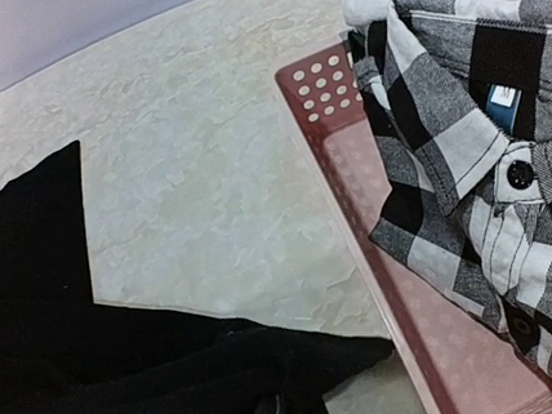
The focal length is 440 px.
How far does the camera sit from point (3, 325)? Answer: 36.1 cm from the camera.
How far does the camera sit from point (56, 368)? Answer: 33.2 cm from the camera.
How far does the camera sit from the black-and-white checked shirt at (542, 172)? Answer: 16.0 cm from the camera.
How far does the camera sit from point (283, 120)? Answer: 39.9 cm from the camera.
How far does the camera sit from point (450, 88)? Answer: 18.7 cm from the camera.
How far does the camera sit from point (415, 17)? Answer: 20.0 cm from the camera.
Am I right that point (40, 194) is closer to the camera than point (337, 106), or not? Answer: No.
